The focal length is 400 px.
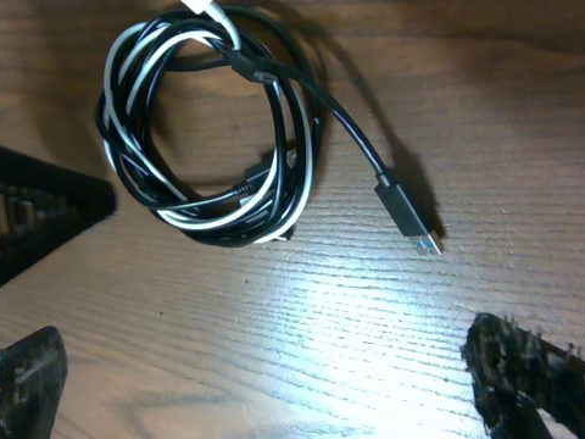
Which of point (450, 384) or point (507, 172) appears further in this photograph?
point (450, 384)

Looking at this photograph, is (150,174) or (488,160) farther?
(150,174)

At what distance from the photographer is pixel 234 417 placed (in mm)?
248

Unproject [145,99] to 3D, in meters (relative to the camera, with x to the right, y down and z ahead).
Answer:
(-0.083, -0.067, 0.215)

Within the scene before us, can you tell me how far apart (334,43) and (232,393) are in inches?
8.17

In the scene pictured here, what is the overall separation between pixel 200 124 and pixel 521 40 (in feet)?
0.498

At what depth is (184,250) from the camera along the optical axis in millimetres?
236

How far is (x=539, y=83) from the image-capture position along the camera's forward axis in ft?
0.538

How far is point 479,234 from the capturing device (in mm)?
182

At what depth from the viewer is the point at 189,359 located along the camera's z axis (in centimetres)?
25.1

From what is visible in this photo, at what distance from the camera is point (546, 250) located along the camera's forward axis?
175 mm

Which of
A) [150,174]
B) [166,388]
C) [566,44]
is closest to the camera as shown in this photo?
[566,44]

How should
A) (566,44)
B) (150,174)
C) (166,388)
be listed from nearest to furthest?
(566,44) < (150,174) < (166,388)

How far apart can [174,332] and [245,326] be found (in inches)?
2.10

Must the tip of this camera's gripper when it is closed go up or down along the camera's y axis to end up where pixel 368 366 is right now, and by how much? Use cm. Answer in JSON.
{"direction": "down", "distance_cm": 4.2}

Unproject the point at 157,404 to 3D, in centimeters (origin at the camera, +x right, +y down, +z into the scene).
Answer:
(-9.5, 13.0, 26.9)

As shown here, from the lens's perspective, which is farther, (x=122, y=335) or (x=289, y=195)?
(x=122, y=335)

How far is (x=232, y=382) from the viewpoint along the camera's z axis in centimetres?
24.3

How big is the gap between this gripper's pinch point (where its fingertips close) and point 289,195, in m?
0.107

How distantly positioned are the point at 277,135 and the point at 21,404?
14.1cm

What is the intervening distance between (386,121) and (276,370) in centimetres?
15.0

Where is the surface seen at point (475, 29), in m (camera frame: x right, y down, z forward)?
(0.074, -0.077, 0.167)

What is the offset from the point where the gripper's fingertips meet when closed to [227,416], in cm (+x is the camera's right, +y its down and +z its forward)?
(-3.3, 9.2, 15.5)

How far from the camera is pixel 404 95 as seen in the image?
18.0 centimetres

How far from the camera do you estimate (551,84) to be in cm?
16.3

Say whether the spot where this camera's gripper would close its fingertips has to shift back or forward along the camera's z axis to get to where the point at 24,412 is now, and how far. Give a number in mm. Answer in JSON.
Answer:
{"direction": "back", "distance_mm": 18}

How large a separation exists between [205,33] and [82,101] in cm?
10.9
